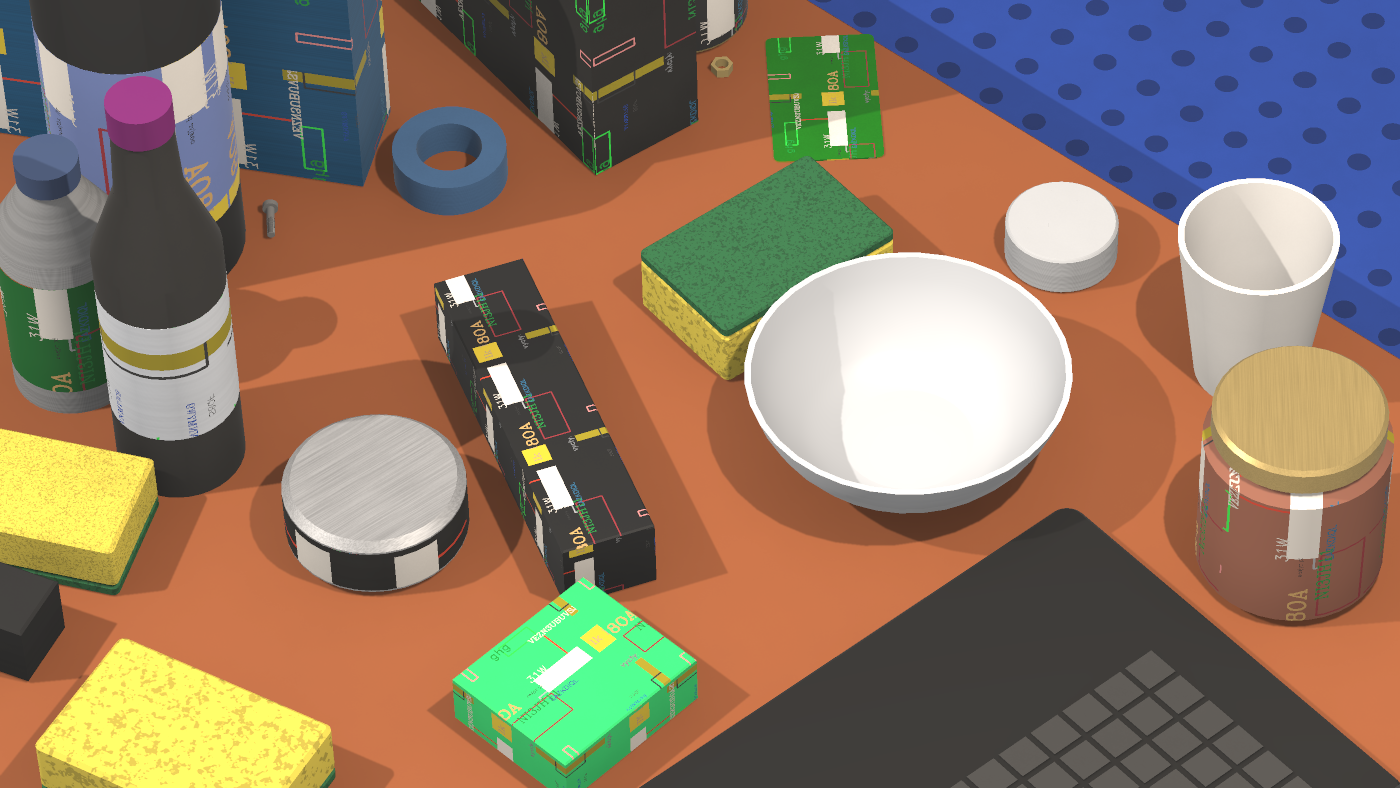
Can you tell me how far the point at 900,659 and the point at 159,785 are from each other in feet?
1.110

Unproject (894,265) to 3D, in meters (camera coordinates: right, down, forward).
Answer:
(0.091, -0.060, 2.800)

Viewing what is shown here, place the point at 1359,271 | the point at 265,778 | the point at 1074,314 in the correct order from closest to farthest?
the point at 265,778 → the point at 1074,314 → the point at 1359,271

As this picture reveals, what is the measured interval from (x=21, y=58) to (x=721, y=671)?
19.10 inches

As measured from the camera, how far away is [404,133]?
2.904 meters

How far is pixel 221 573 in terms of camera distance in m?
2.742

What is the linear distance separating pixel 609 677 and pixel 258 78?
0.386 meters

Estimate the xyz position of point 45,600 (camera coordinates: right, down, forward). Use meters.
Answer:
(-0.295, 0.093, 2.689)

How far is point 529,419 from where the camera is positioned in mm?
2750

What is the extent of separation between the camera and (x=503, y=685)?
2.658 m

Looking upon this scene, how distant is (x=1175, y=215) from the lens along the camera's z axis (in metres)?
3.780

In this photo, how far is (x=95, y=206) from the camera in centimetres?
274.3

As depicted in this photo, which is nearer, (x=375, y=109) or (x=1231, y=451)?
(x=1231, y=451)

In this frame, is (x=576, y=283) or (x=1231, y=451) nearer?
(x=1231, y=451)

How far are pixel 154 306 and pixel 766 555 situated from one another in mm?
305

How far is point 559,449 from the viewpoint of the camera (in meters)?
2.737

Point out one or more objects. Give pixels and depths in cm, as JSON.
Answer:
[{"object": "can", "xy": [375, 502], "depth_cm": 272.3}, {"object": "cylinder", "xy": [1061, 236], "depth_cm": 284.4}]

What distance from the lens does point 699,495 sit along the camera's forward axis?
9.083ft
